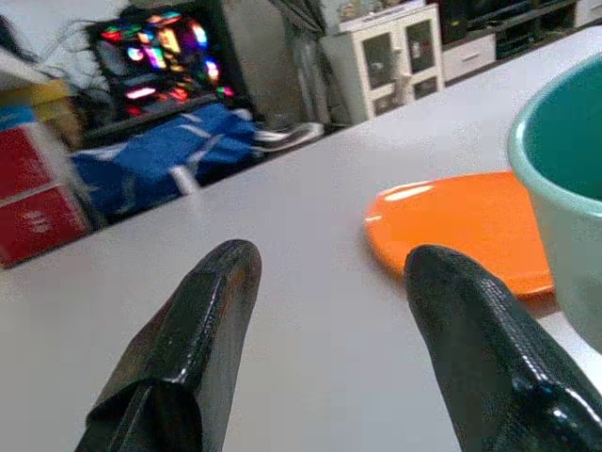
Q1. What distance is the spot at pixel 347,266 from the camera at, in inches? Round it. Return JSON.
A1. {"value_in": 14}

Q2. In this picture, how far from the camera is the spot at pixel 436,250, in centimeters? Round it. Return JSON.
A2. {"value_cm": 9}

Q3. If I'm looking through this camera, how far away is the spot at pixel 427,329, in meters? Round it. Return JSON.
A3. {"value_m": 0.09}

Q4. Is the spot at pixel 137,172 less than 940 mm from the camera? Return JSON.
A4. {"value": true}

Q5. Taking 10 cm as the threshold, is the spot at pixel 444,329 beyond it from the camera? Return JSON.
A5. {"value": false}

